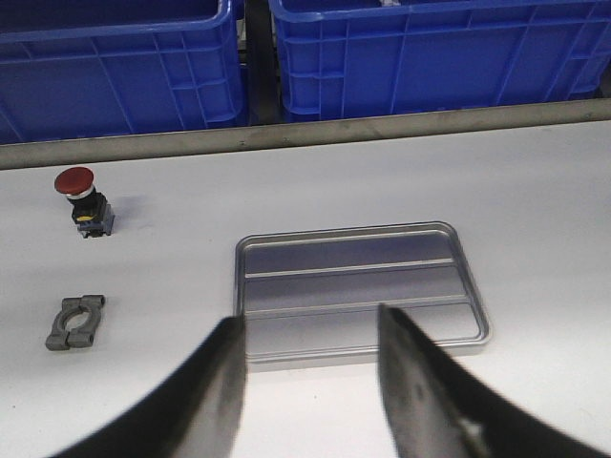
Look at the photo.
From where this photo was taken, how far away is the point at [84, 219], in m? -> 0.497m.
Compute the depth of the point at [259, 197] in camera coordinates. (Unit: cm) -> 55.7cm.
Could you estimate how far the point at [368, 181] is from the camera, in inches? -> 22.4in.
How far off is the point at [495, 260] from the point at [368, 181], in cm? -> 16.9cm.
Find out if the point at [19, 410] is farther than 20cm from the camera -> Yes.
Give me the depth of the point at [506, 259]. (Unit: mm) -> 484mm.
